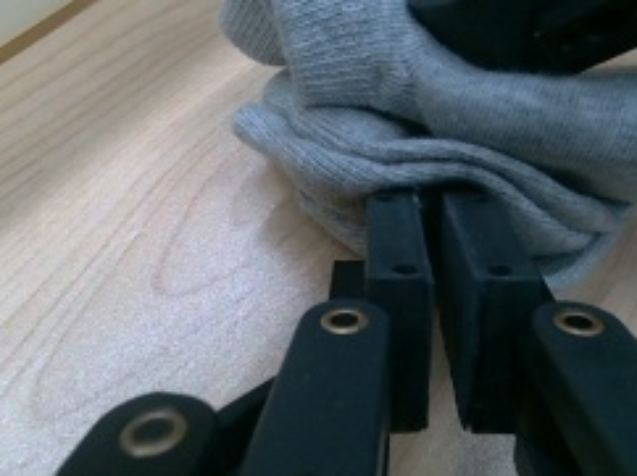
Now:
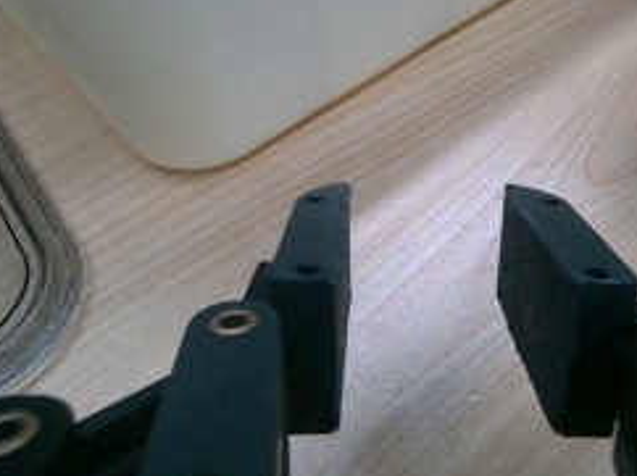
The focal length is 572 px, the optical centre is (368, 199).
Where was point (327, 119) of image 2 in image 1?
out of view
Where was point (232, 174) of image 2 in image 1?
out of view
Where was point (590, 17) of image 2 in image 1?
[156, 58]
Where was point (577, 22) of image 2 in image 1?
[132, 70]
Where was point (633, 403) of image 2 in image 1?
on the gripper
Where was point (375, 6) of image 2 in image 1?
out of view
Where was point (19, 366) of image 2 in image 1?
out of view
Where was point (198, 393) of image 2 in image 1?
on the gripper
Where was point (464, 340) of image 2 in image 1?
out of view
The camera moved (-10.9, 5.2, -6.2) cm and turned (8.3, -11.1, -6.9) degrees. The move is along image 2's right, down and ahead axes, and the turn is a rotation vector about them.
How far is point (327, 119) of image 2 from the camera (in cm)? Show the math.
In image 1: out of view, so can't triangulate
Depth by eye ≈ 18.8 cm
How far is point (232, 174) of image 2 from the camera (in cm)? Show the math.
In image 1: out of view, so can't triangulate
Depth by eye ≈ 17.4 cm
